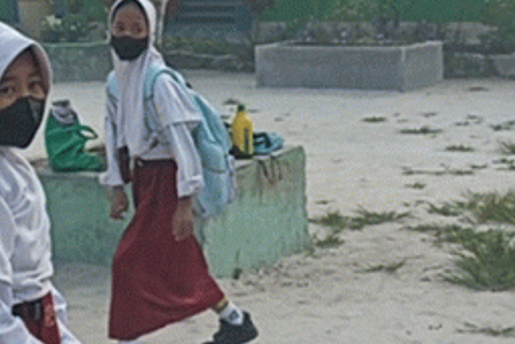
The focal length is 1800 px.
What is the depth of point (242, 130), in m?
8.953
